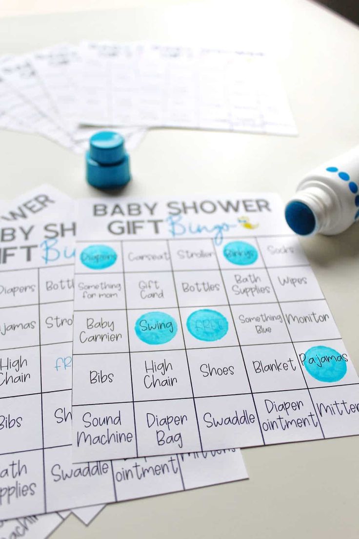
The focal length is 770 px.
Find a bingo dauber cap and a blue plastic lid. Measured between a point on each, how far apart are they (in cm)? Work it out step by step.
Bingo dauber cap: at (107, 160), depth ~ 42.7 cm
Blue plastic lid: at (108, 174), depth ~ 42.9 cm
Gap in the image plane ~ 0.7 cm
Depth gap = 42.9 - 42.7 = 0.2 cm
Total distance = sqrt(gap in the image plane**2 + depth gap**2) = sqrt(0.7**2 + 0.2**2) = 0.7 cm
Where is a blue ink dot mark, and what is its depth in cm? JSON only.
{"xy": [324, 363], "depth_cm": 35.3}
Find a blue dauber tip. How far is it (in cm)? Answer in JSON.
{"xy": [300, 217], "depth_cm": 40.6}
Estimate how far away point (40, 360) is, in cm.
34.9
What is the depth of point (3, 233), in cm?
40.1
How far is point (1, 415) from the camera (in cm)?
33.1
